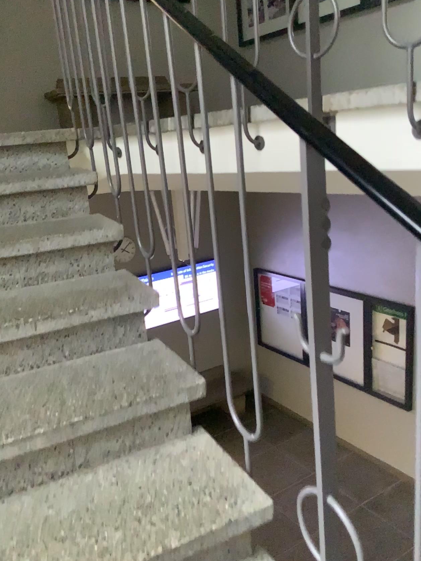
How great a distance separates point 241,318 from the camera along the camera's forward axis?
3.83 ft

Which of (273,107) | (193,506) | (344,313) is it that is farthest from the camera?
(193,506)

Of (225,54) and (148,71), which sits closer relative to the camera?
(225,54)

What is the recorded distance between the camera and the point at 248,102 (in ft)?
3.64

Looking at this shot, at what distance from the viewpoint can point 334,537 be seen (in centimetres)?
100

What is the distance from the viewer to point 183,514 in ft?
3.65

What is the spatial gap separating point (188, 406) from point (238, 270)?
44 cm

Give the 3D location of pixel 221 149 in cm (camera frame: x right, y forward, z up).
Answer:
(3, 164, 40)

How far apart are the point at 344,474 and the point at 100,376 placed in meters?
0.70

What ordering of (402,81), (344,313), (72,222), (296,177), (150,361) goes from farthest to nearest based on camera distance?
1. (72,222)
2. (296,177)
3. (150,361)
4. (402,81)
5. (344,313)

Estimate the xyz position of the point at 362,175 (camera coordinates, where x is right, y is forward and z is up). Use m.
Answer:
(0.42, 1.49, 0.29)

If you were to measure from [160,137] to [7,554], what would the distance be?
1408 mm

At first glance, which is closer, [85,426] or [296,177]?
[85,426]

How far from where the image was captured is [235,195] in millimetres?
1100

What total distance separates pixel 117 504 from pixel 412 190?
1090 mm

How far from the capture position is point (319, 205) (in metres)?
0.85

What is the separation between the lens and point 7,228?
1819 millimetres

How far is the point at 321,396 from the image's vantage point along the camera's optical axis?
940 mm

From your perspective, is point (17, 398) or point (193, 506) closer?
point (193, 506)

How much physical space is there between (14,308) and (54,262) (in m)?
0.28

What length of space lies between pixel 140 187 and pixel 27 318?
62 centimetres

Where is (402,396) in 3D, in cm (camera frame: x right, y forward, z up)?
(27, 77, -17)

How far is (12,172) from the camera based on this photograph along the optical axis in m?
2.04
